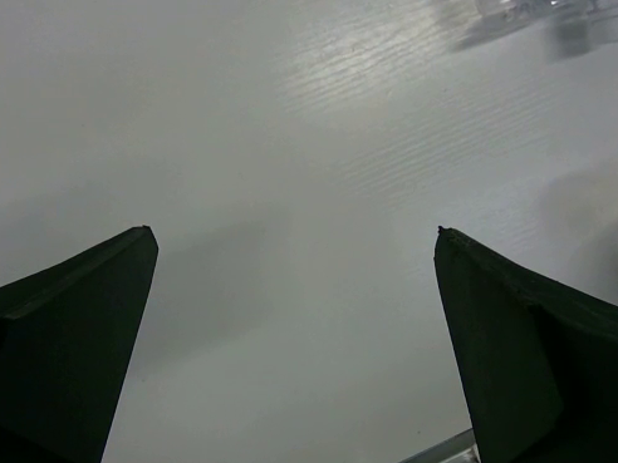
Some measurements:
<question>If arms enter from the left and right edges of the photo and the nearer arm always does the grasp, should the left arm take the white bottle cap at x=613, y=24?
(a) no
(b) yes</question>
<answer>(a)</answer>
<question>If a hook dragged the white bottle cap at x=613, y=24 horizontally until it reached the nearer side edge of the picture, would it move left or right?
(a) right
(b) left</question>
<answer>(a)</answer>
